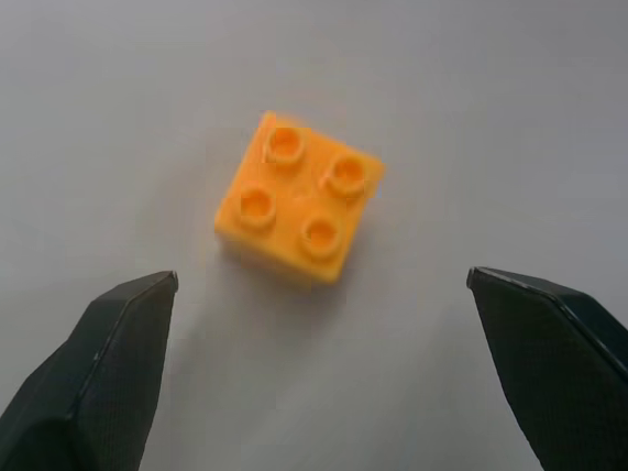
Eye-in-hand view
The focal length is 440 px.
The width of the orange-yellow cube is 0.03 m.
From the lens, the orange-yellow cube is about 0.11 m away.
